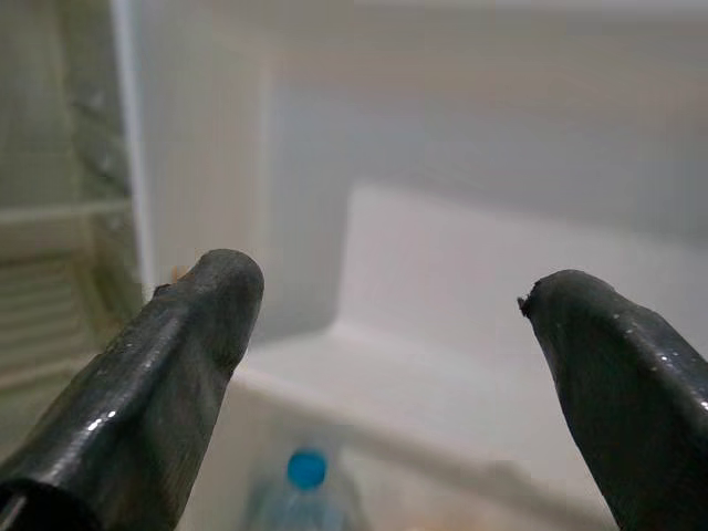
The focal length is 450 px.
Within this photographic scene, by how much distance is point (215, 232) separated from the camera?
0.253 m

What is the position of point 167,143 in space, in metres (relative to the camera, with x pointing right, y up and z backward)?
(-0.089, 0.056, -0.212)

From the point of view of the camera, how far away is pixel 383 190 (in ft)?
0.834

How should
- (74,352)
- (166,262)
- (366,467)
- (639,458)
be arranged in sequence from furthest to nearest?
(74,352)
(366,467)
(166,262)
(639,458)

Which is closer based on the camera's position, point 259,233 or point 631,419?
point 631,419

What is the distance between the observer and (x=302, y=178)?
268 millimetres

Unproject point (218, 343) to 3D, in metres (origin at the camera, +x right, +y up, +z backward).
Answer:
(-0.024, -0.015, -0.080)

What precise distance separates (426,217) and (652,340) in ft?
0.609

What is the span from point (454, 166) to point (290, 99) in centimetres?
10.0

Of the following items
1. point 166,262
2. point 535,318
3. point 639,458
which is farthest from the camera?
point 166,262

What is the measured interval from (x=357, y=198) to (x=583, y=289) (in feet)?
0.615

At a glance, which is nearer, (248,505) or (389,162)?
(389,162)

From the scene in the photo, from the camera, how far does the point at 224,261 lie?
0.091 meters

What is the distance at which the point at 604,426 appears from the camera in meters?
0.074

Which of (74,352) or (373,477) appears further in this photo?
(74,352)

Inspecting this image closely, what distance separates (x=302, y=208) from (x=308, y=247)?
0.082ft

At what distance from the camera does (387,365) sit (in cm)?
26.0

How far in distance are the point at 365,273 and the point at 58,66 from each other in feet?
1.694

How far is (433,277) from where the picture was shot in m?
0.259

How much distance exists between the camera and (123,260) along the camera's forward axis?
0.497 meters

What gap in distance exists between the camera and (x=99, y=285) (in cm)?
52.5

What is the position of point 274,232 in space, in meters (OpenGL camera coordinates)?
(-0.049, 0.017, -0.281)

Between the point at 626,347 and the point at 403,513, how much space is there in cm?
31.4
